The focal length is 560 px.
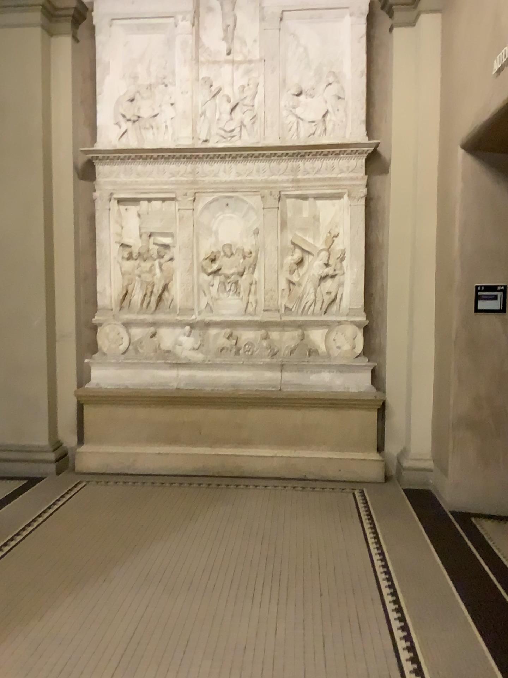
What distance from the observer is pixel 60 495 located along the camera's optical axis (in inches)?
175

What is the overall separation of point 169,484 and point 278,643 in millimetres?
2335

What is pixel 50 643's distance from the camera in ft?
8.44

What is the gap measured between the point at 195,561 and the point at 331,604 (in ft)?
2.89

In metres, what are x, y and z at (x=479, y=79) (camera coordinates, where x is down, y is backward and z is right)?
(-1.61, -3.52, 1.40)

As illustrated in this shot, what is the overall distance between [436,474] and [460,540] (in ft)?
3.40

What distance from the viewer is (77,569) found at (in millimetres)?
3256

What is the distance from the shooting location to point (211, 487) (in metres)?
4.72

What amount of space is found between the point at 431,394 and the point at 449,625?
2277 millimetres

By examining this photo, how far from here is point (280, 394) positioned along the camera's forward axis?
4.95m

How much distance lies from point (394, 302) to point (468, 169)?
1.31 meters

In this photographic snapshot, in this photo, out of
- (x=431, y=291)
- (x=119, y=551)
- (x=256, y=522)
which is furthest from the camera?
(x=431, y=291)

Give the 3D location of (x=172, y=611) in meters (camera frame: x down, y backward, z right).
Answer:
(1.38, -2.83, -0.42)

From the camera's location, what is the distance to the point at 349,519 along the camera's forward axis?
4.03 meters

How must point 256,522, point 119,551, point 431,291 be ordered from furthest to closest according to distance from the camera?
point 431,291
point 256,522
point 119,551

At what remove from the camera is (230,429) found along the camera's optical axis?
498cm

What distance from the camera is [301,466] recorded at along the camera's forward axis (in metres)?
4.89

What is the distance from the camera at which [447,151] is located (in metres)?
4.34

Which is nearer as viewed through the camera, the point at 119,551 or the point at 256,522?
the point at 119,551

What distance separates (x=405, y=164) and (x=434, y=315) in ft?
4.62

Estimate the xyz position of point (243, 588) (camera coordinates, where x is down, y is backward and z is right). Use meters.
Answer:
(1.36, -3.06, -0.06)
